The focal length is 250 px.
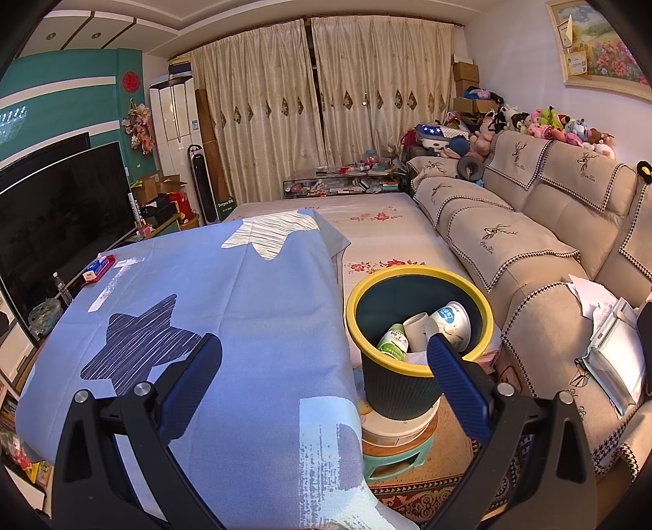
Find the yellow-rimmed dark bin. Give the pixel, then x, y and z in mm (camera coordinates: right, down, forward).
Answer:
(401, 391), at (122, 194, 343)

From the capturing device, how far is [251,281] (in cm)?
38.1

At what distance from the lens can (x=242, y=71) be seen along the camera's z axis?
208.3 centimetres

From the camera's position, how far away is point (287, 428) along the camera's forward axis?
0.186m

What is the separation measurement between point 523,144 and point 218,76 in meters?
3.085

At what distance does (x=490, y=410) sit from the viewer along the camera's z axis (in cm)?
5.4

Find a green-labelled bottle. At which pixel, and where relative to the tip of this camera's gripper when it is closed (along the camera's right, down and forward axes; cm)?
(393, 343), offset (11.7, 9.1, 26.7)

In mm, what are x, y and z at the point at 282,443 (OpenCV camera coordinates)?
(-35, 151, 173)

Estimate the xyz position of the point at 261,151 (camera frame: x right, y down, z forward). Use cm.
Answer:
(-70.2, -131.4, 258.8)

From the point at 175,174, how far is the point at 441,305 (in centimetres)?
272.3

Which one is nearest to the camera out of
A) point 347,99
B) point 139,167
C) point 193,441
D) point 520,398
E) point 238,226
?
point 520,398

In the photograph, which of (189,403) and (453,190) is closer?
(189,403)

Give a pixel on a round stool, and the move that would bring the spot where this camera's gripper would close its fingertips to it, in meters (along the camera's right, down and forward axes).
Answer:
[397,453], offset (0.166, 0.382, 0.303)

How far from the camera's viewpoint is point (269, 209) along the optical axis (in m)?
2.363

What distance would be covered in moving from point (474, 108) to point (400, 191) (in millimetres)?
1173

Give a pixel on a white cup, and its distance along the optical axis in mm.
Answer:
(418, 328), 435 mm

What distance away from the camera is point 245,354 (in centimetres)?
26.1

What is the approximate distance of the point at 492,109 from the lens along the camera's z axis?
1551mm

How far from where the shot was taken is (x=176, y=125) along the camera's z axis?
1.989m

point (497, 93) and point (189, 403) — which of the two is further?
point (497, 93)

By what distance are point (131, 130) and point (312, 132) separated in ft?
6.533
